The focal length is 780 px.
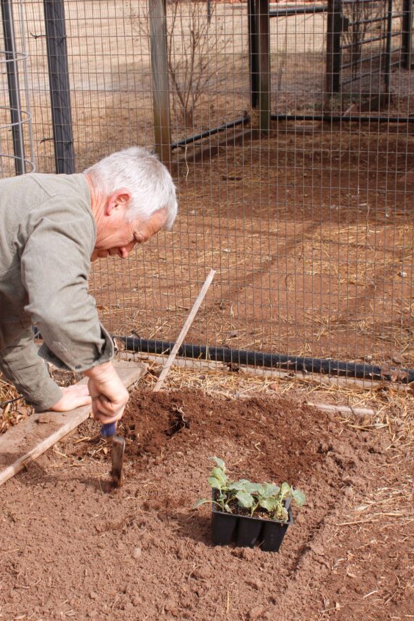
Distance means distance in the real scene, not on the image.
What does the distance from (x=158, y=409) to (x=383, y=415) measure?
117 cm

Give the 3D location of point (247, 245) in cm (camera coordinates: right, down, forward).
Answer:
(35, -58, 690)

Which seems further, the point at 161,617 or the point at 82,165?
the point at 82,165

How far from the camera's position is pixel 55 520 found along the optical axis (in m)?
3.12

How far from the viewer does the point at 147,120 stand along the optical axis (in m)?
12.5

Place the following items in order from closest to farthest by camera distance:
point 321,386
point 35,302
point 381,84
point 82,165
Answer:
point 35,302 → point 321,386 → point 82,165 → point 381,84

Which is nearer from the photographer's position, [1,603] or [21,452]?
[1,603]

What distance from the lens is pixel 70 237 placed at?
7.80 feet

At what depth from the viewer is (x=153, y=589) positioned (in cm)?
274

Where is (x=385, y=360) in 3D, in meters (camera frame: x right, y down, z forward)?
(1.05, 0.29, 4.58)

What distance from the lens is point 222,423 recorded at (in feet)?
12.7

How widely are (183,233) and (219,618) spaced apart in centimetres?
509

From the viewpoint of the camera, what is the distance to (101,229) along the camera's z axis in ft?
8.52

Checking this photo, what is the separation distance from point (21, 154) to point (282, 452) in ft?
7.96

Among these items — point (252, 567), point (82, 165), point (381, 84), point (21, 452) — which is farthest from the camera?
point (381, 84)

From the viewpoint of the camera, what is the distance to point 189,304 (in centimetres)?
550

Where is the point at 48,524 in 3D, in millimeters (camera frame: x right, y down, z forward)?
(-633, 856, 3084)

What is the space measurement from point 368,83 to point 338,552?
11732mm

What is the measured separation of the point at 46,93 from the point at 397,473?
11.8 ft

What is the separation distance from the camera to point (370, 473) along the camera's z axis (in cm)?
353

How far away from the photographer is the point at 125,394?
2.69 m

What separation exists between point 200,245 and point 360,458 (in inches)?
147

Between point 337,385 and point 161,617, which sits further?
point 337,385
